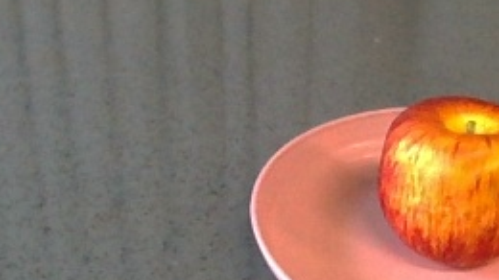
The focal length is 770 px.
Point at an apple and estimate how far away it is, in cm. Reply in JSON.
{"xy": [461, 163], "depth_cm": 30.9}
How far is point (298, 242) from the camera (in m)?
0.346
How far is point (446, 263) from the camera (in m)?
0.336
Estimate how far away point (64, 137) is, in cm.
45.0
